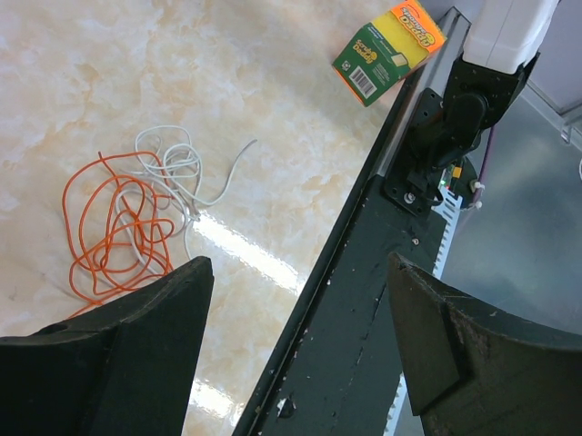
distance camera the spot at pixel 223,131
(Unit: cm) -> Estimated at 35.9 centimeters.
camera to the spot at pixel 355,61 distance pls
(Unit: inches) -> 16.5 inches.
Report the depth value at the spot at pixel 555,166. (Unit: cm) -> Depth: 58.9 centimeters.
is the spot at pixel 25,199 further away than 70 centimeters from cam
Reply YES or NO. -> NO
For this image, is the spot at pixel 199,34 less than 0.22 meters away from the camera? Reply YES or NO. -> NO
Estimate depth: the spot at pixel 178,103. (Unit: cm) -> Around 34.6 centimeters.
